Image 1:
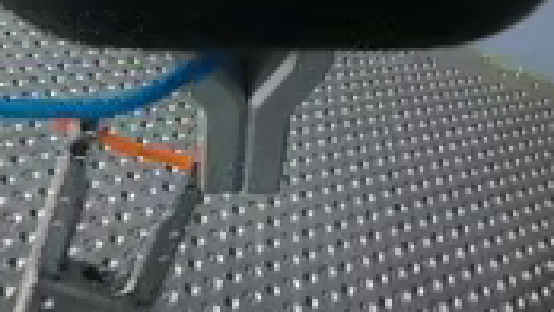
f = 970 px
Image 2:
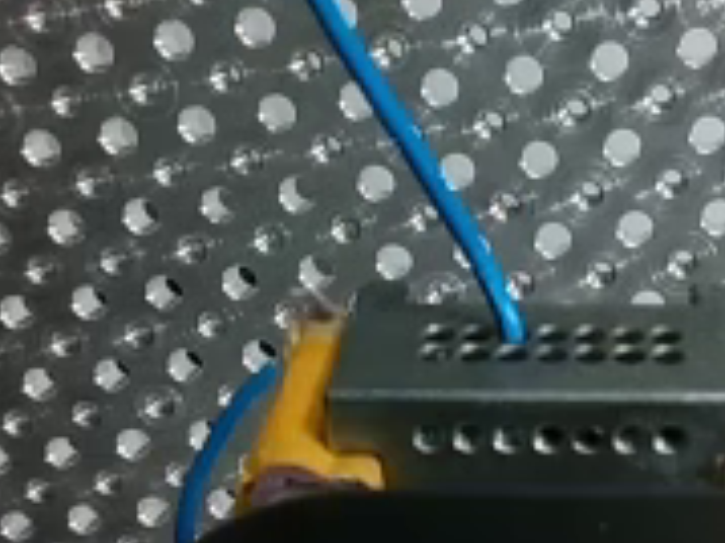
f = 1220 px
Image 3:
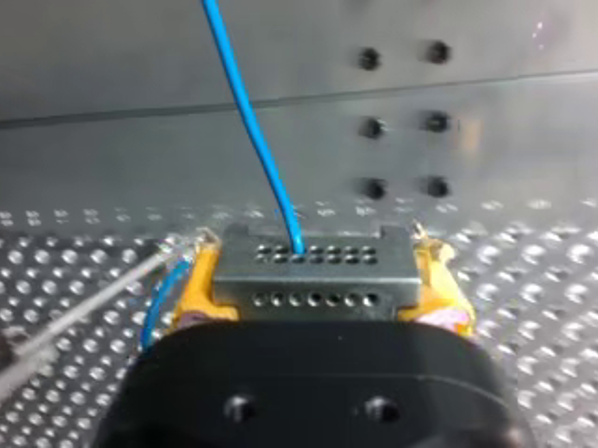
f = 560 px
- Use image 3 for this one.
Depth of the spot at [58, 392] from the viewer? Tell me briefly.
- The spot at [58, 392] sits 40.7 centimetres from the camera.
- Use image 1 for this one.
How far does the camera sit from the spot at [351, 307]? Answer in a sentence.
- Measured from the camera, the spot at [351, 307] is 48.5 centimetres away.
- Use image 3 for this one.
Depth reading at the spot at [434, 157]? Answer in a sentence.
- Looking through the camera, the spot at [434, 157] is about 28.1 centimetres away.
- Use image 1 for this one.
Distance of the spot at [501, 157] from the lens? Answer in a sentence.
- The estimated depth of the spot at [501, 157] from the camera is 70.5 centimetres.
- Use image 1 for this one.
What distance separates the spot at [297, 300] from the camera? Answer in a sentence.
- The spot at [297, 300] appears at a camera distance of 47.4 centimetres.
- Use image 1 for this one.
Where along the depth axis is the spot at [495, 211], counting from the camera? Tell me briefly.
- The spot at [495, 211] sits 63.0 centimetres from the camera.
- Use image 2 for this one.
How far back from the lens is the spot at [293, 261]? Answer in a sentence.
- The spot at [293, 261] has a depth from the camera of 33.9 centimetres.
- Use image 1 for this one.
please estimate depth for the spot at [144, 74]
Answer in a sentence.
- Relative to the camera, the spot at [144, 74] sits at a depth of 61.8 centimetres.
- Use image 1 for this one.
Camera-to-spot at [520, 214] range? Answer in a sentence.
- Measured from the camera, the spot at [520, 214] is 64.0 centimetres away.
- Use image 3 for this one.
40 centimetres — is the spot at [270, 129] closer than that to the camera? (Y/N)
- Y.
